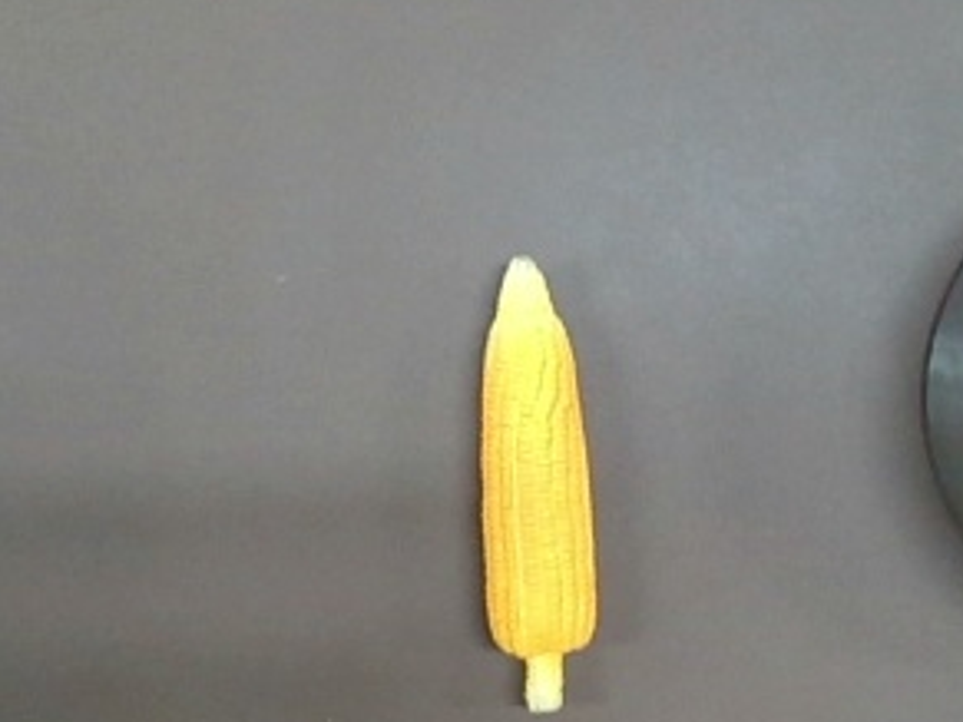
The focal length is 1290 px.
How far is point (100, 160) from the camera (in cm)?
59.6
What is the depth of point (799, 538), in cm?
60.7
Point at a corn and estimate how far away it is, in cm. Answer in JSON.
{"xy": [541, 515], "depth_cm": 56.9}
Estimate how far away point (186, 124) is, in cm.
59.3
